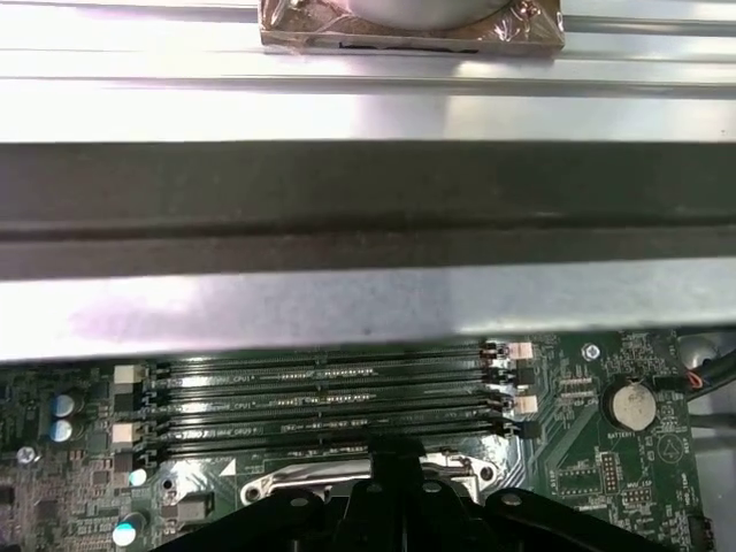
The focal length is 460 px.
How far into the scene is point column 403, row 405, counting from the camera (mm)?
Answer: 188mm
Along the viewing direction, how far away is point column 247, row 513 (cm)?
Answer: 9.8cm
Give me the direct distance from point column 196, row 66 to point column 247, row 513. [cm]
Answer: 20.5cm
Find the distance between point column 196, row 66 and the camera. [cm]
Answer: 21.9cm
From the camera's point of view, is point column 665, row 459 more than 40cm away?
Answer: No
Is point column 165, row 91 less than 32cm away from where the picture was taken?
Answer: Yes
